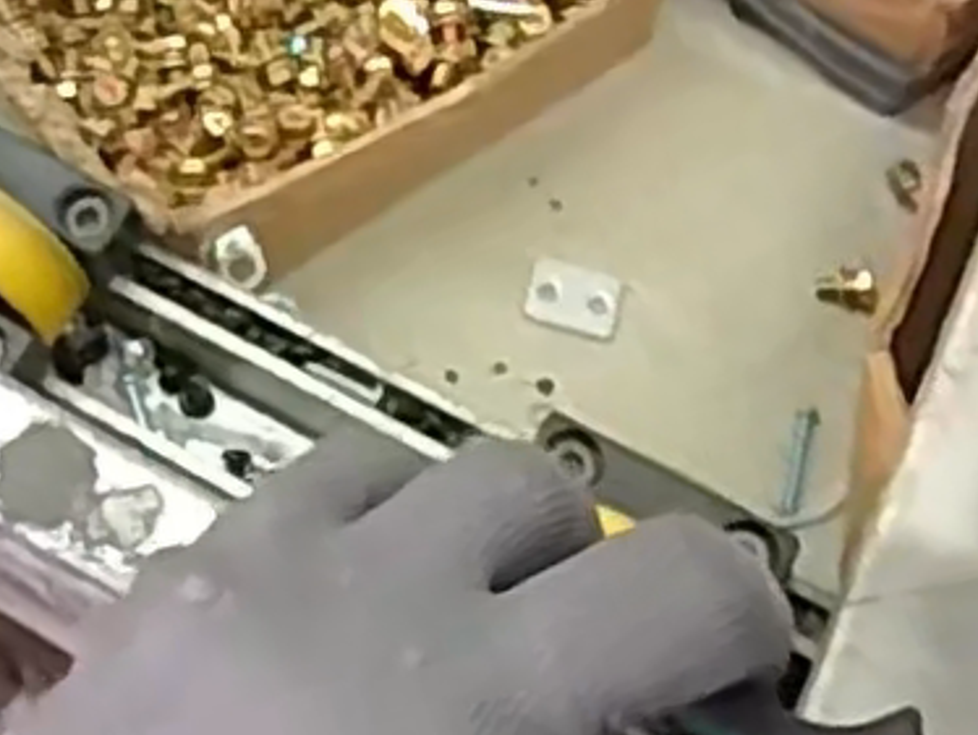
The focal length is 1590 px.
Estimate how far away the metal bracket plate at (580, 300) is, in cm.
37.9
